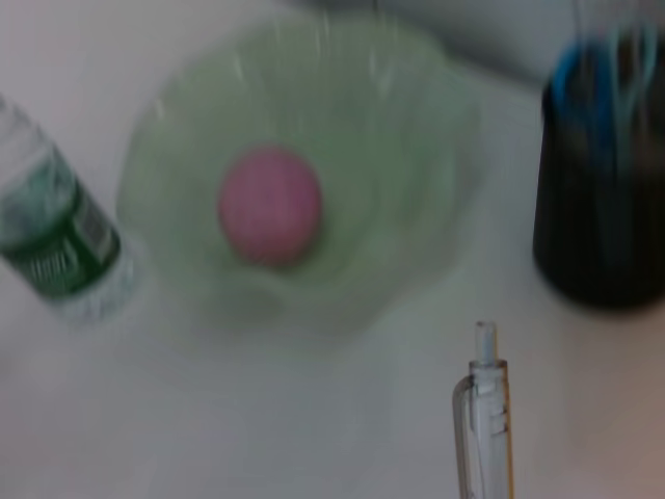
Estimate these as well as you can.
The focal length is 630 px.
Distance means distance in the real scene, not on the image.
distance between the point at column 124, row 439 and the point at column 587, row 88	297 millimetres.
depth of the point at column 398, row 208	399 millimetres.
the point at column 369, row 126 ↔ the point at column 475, row 104 distance	74 millimetres.
